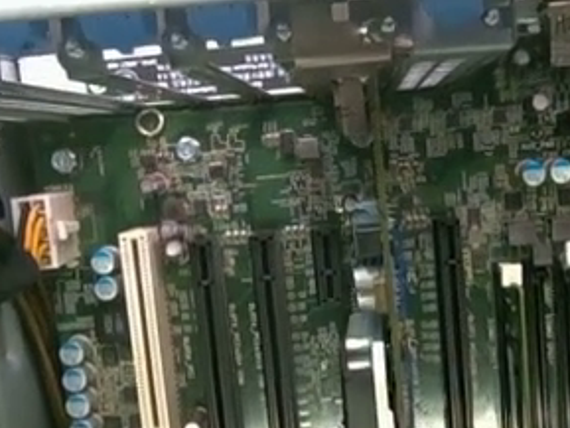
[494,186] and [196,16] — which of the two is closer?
[196,16]

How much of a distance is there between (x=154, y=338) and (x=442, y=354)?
97 mm

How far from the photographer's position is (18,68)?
0.168m

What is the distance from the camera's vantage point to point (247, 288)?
0.270 metres

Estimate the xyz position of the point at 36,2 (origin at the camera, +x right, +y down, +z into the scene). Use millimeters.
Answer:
(-35, -30, 118)

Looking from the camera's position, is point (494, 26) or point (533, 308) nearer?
point (494, 26)

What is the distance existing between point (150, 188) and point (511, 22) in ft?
0.484

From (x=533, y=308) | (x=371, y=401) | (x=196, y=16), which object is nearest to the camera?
(x=196, y=16)

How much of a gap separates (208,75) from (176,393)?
13.3cm

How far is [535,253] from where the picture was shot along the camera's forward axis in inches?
9.70

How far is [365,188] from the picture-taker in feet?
0.862

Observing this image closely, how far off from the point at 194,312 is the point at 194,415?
3.6cm

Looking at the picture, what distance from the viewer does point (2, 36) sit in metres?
0.149

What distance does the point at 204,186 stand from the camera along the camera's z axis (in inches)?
10.59

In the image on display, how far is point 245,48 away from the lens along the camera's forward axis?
0.515 ft

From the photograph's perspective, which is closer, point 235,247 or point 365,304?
point 365,304

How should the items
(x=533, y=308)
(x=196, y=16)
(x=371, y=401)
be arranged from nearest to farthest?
(x=196, y=16) → (x=371, y=401) → (x=533, y=308)

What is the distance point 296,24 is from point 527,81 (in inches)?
5.03

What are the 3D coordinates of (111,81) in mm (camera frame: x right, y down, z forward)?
(-37, -28, 175)

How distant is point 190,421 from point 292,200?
8.4cm

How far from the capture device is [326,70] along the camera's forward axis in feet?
0.531

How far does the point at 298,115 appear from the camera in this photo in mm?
263

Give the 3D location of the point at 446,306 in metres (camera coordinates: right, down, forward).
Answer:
(0.055, 0.032, 0.260)
